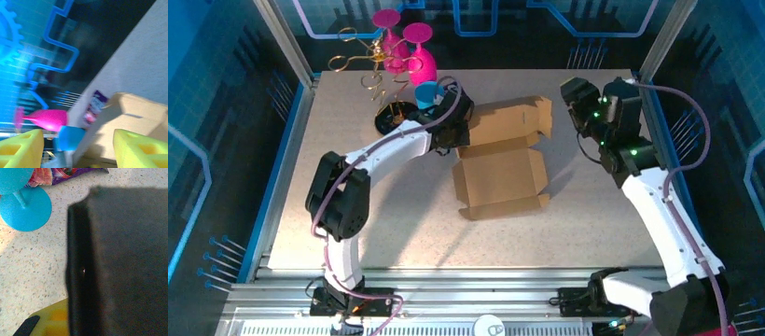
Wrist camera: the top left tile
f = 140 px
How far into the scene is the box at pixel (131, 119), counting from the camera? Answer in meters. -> 0.291
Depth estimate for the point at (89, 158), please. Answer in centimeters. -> 36.4
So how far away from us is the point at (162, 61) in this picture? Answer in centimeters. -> 39.7
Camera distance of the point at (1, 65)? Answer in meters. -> 0.500
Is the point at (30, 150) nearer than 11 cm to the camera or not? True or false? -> true
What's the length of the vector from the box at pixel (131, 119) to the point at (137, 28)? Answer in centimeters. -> 35.4
